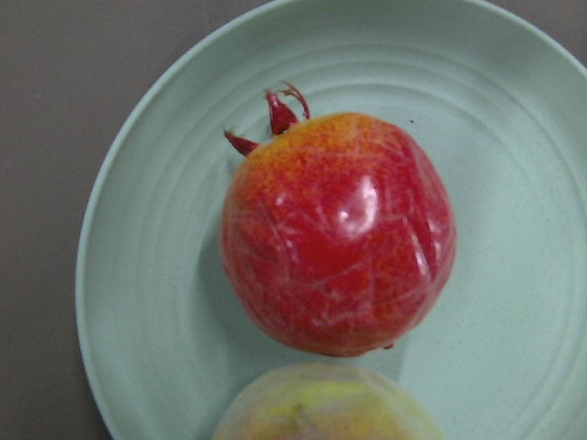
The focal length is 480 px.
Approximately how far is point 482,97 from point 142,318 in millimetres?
165

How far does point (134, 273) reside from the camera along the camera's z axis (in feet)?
0.590

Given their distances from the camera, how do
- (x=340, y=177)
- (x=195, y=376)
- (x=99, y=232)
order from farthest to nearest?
(x=195, y=376), (x=99, y=232), (x=340, y=177)

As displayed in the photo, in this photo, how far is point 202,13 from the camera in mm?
200

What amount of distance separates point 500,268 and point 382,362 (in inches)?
2.56

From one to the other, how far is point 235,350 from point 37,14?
158 mm

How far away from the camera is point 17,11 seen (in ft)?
0.627

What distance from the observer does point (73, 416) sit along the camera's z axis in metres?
0.198

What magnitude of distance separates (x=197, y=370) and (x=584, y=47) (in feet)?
0.723

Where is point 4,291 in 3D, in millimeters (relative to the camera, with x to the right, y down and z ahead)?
(-118, 29, 194)

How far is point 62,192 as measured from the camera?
19.5 cm

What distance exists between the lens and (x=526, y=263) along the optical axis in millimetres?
209

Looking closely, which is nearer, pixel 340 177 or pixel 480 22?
pixel 340 177

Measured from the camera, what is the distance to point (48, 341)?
19.6 cm

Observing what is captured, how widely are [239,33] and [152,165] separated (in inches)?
2.32

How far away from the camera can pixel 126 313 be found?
0.178 meters

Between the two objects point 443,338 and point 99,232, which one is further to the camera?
point 443,338

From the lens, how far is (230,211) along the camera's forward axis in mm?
148

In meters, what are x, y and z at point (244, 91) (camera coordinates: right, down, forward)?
(-0.019, -0.051, 0.188)

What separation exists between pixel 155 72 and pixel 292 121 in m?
0.068

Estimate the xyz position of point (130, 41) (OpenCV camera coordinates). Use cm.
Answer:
(-6.7, -7.4, 19.7)

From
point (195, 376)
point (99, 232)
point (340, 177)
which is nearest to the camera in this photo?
point (340, 177)
